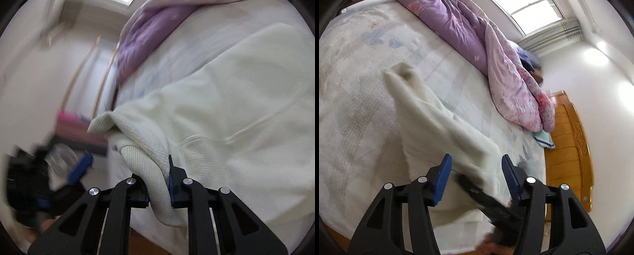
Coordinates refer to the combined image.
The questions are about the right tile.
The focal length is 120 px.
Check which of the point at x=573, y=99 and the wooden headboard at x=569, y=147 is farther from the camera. The point at x=573, y=99.
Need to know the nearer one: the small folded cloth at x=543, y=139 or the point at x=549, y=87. The small folded cloth at x=543, y=139.
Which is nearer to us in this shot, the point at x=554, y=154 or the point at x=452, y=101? The point at x=452, y=101.
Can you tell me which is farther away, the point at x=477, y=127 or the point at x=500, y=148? The point at x=500, y=148.
